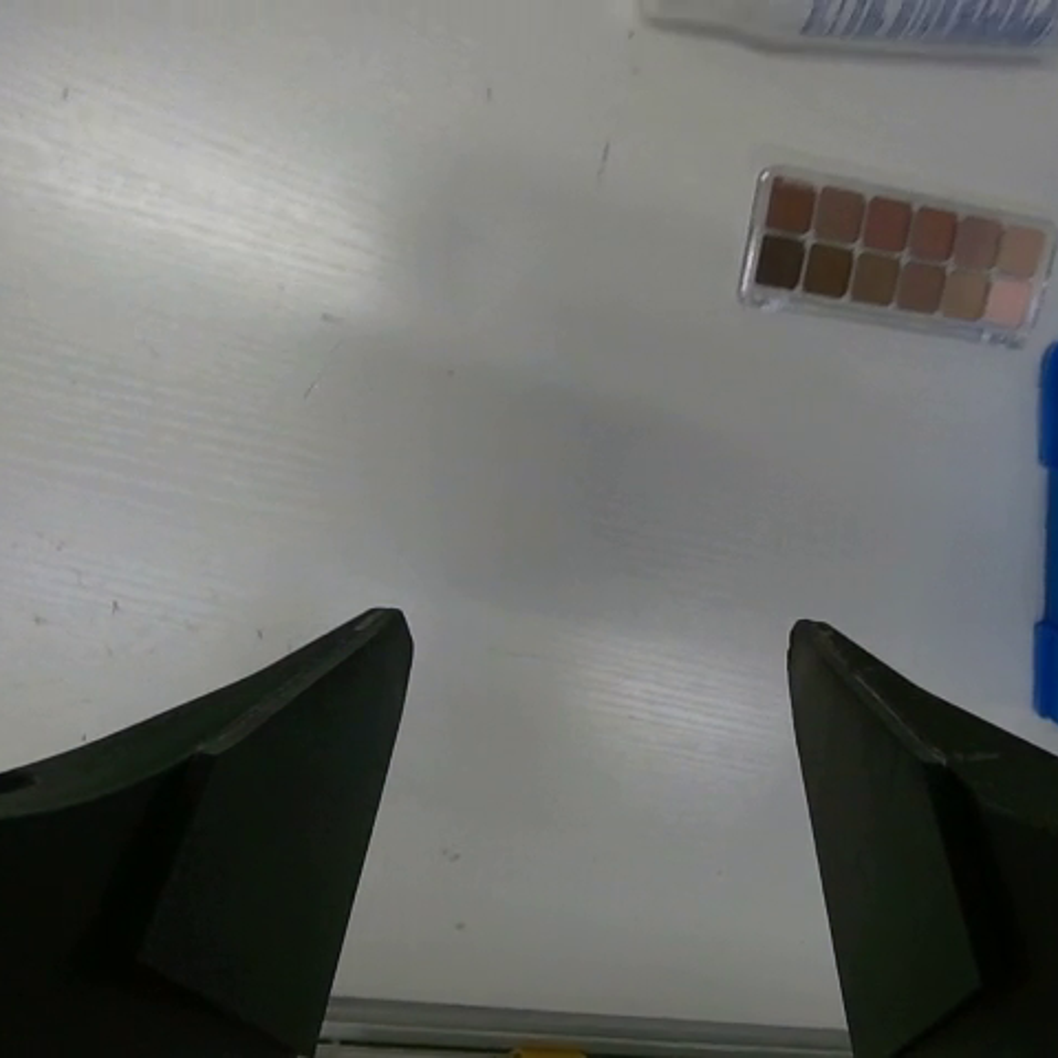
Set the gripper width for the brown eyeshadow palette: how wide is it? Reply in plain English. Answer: 5.0 centimeters wide.
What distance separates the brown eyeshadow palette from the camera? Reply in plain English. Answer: Somewhere near 33.9 centimeters.
